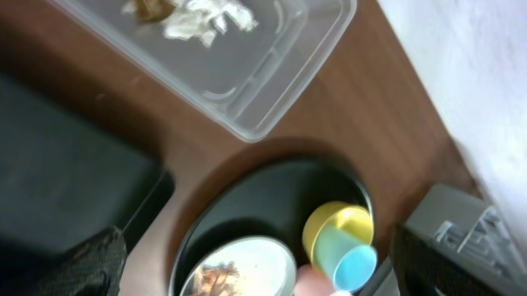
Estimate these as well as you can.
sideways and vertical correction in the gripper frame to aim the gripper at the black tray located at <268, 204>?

Right by 0.5 inches, down by 7.8 inches.

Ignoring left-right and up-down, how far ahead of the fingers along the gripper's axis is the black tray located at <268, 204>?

10.5 inches.

